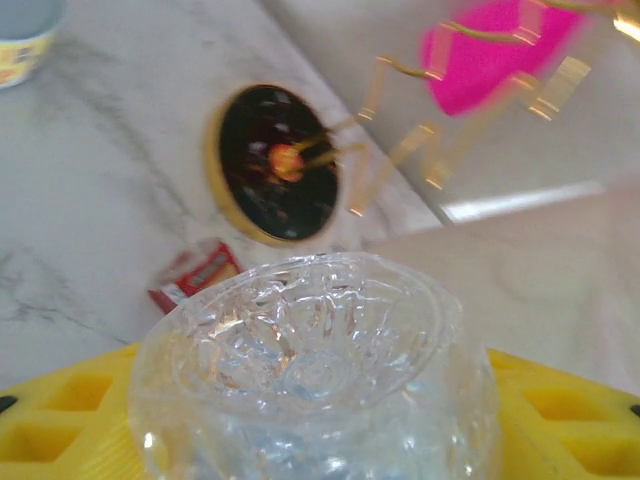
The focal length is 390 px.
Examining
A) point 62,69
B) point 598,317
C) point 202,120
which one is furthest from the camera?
point 202,120

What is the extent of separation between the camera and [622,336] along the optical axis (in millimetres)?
223

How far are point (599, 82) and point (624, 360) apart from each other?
11.51 inches

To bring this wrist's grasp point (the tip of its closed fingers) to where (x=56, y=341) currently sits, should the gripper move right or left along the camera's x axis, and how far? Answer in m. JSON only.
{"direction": "left", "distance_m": 0.166}

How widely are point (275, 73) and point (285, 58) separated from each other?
28 millimetres

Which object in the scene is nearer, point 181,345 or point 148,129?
point 181,345

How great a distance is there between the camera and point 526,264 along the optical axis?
0.282m

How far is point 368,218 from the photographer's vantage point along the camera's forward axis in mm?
484

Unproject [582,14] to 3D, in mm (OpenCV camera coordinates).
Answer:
(193, -164, 284)

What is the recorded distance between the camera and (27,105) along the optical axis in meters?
0.250

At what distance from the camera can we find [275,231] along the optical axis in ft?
1.159

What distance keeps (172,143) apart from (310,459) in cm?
30.8

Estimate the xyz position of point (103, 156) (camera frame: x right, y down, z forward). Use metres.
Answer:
(-0.154, -0.059, 0.278)

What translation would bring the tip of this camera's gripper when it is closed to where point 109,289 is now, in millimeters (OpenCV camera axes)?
(-146, 6, 175)

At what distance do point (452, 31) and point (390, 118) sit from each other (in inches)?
6.93

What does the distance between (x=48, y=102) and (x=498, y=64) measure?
1.096 ft

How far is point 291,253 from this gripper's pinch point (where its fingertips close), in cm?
29.5

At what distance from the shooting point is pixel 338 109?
47.2 centimetres

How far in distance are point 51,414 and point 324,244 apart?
14.47 inches

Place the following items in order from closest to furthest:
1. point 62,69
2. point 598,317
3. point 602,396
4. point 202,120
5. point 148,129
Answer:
point 602,396 → point 598,317 → point 62,69 → point 148,129 → point 202,120

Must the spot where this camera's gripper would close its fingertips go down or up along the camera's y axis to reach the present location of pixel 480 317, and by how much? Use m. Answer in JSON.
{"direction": "down", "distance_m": 0.030}

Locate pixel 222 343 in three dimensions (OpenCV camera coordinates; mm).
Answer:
(-19, 21, 77)

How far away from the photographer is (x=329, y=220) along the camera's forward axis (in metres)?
0.404

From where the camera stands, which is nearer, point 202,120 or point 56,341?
point 56,341

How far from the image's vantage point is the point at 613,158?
1.465ft

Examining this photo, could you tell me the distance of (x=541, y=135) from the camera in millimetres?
453

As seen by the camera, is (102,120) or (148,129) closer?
(102,120)
